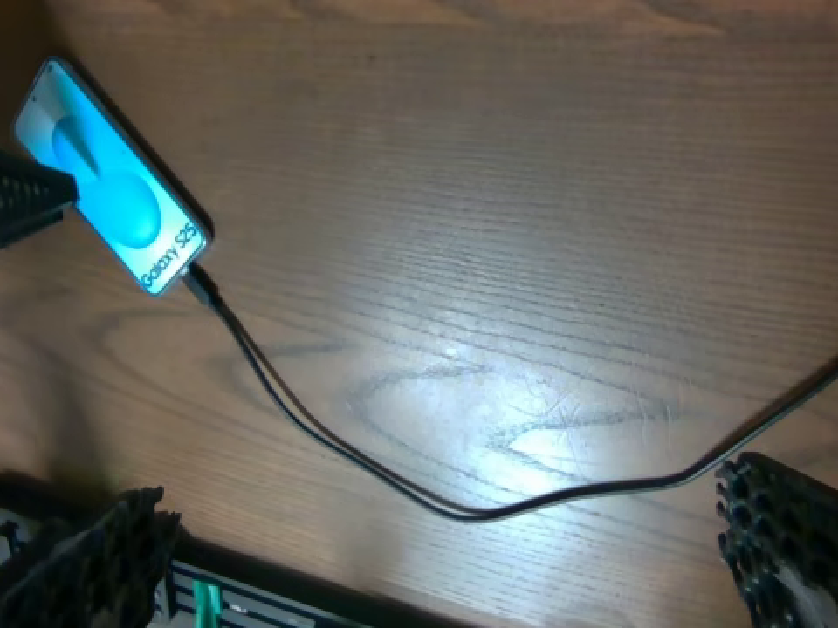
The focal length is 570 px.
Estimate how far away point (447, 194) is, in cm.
29.8
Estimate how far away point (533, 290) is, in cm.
30.1
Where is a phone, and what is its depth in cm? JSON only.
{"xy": [133, 206], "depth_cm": 35.1}
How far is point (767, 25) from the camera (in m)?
0.234
